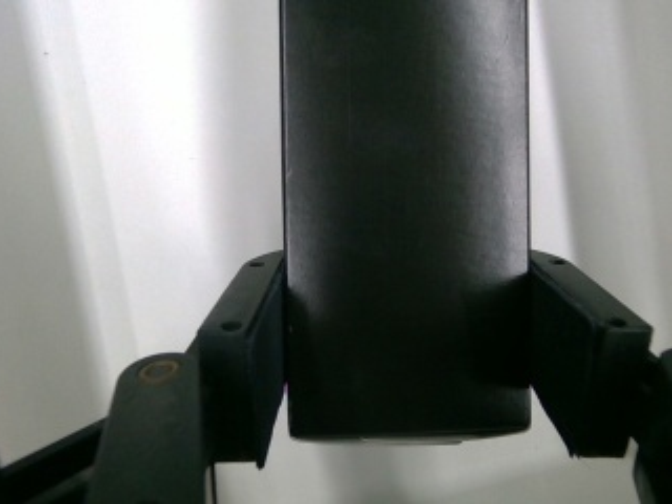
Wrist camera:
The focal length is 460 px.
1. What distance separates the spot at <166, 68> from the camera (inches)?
approximately 5.5 in
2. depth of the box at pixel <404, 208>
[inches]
approximately 3.4 in
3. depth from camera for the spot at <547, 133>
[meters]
approximately 0.148 m
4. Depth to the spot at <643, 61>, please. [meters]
approximately 0.142 m
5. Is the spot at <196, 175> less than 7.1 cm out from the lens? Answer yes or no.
no
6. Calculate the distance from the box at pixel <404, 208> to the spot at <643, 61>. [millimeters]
approximately 117 mm
